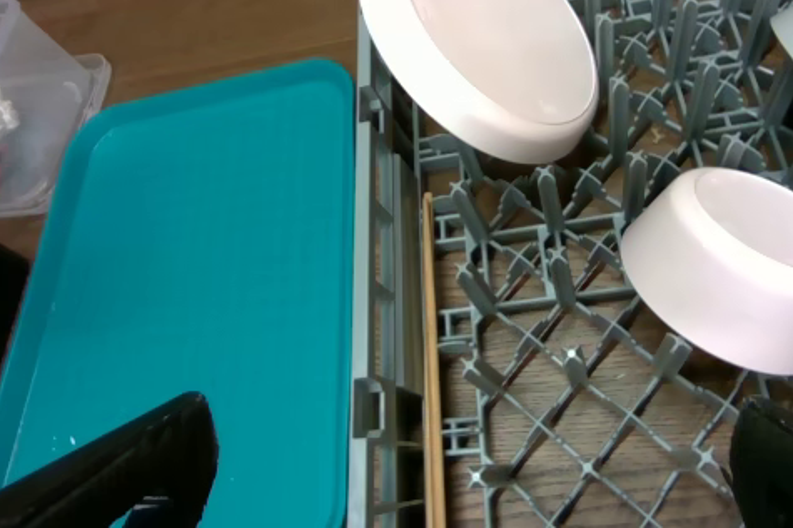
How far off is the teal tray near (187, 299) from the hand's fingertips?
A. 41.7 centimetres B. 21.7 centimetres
A.

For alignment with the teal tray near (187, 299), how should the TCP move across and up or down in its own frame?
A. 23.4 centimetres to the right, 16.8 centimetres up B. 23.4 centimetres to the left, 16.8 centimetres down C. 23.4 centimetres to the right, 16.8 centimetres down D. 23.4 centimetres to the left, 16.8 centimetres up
B.

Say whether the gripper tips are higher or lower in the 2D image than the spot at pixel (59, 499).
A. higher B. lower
A.

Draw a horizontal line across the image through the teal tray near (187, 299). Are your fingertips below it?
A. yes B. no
A.

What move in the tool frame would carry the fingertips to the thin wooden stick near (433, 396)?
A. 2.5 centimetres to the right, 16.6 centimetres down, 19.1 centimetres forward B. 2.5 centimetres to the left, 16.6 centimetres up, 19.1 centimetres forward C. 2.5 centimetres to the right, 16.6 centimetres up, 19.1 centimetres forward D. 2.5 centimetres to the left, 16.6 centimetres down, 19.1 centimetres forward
D.

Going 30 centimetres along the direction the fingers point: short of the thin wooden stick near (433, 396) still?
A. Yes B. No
B.

